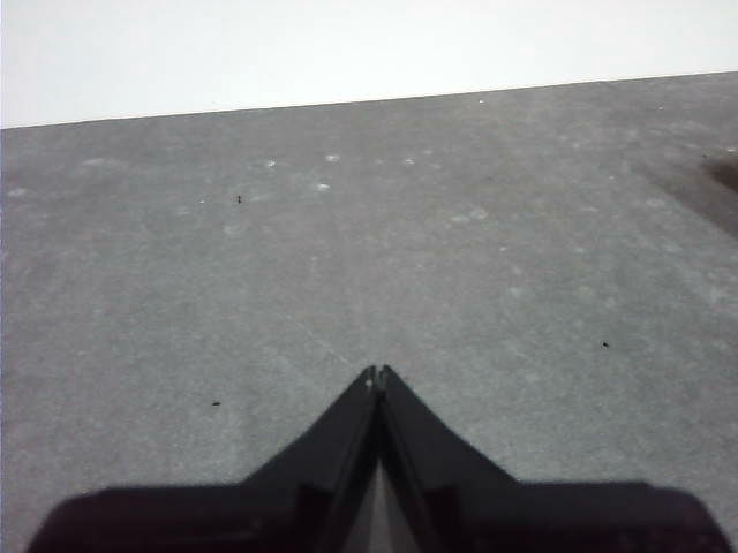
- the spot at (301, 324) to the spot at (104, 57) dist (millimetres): 518
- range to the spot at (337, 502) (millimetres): 77
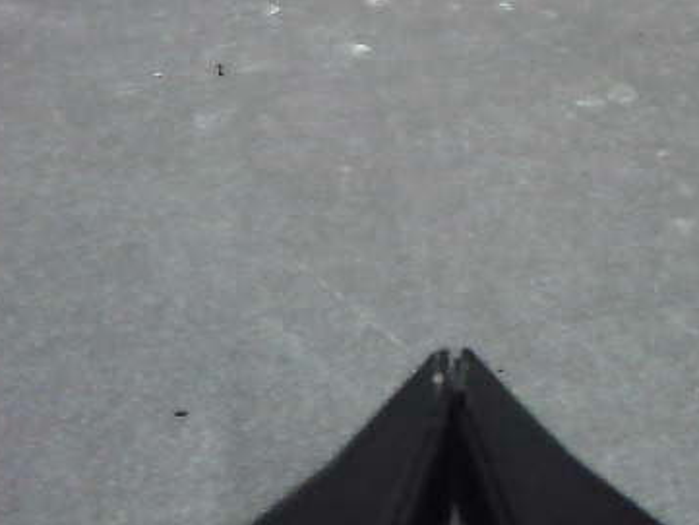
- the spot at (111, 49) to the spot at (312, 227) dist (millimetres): 225
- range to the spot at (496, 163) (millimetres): 385
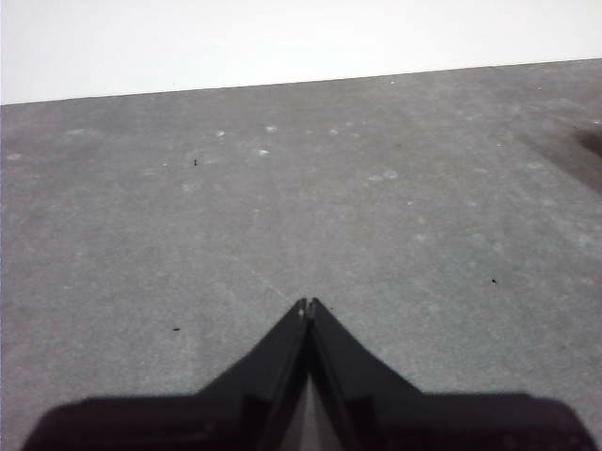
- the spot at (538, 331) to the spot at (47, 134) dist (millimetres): 592
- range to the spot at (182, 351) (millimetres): 262
